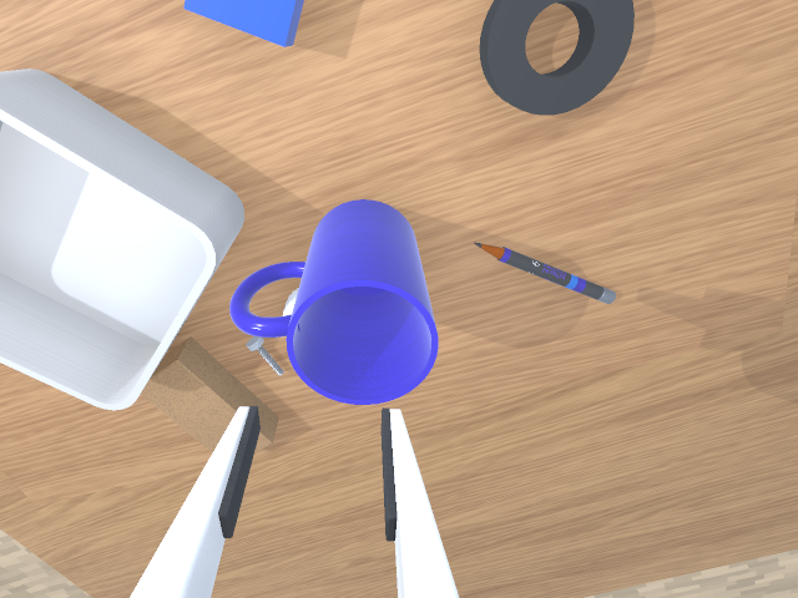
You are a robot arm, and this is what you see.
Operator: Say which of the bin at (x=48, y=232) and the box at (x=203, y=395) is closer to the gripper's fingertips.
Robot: The box
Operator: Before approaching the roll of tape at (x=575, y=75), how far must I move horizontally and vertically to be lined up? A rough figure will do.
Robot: Right 5 inches / up 3 inches
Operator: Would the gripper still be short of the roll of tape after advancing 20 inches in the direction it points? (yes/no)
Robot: No
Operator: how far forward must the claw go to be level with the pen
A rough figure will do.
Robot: 7 inches
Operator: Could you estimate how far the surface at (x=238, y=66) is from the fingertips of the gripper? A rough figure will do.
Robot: 8 inches
